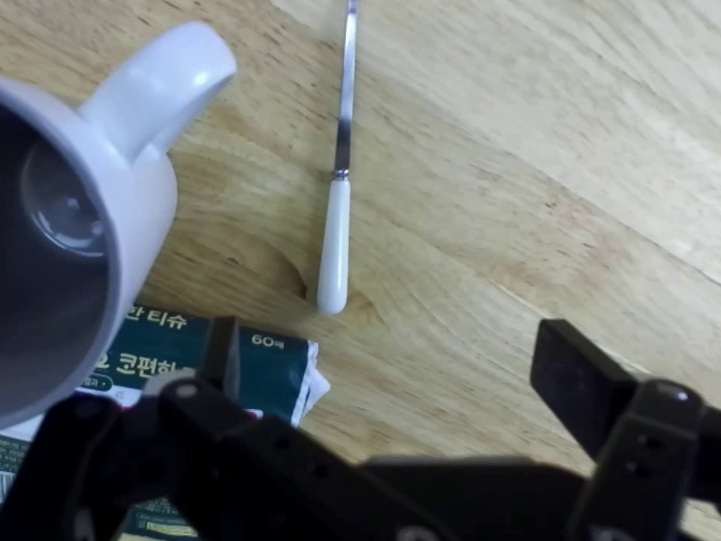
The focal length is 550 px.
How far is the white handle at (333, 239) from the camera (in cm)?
24.8
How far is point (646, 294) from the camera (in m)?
0.260
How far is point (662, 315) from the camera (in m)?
0.263
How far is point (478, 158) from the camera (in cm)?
24.1
